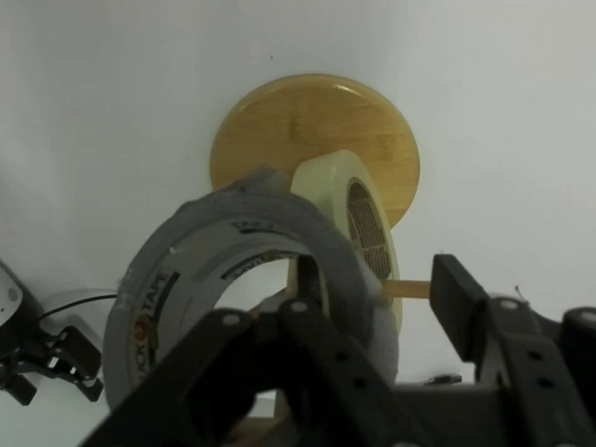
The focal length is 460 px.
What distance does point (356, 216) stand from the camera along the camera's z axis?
0.949ft

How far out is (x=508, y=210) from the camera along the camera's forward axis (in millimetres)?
373

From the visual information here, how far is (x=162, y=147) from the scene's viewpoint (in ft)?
1.18

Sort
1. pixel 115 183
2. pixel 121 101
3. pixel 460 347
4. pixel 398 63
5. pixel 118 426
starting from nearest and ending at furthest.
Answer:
pixel 118 426 → pixel 460 347 → pixel 398 63 → pixel 121 101 → pixel 115 183

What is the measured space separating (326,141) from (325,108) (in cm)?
2.4

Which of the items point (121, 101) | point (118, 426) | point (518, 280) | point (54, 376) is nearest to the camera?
point (118, 426)

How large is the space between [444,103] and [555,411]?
0.903 ft

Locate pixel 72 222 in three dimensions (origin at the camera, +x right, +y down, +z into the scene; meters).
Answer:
(-0.208, -0.001, 0.416)

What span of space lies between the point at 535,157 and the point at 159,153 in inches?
11.35

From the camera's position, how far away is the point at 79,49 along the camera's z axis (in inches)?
12.36

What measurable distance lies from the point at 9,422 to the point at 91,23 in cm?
58.3

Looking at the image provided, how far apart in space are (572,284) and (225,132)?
0.34 meters

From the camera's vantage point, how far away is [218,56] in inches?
12.24

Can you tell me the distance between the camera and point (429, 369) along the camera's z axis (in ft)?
1.70

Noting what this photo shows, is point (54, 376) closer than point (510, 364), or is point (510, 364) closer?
point (510, 364)

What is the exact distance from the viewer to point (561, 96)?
0.31m

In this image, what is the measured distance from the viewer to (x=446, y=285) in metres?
0.15

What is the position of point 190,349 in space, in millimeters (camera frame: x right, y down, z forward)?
(-25, 29, 105)

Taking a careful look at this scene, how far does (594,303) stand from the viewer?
0.43 m

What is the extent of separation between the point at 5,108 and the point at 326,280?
322 millimetres

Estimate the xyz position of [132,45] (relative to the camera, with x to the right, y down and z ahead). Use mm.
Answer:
(-113, -122, 310)

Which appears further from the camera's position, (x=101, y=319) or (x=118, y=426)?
(x=101, y=319)

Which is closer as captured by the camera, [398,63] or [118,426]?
[118,426]
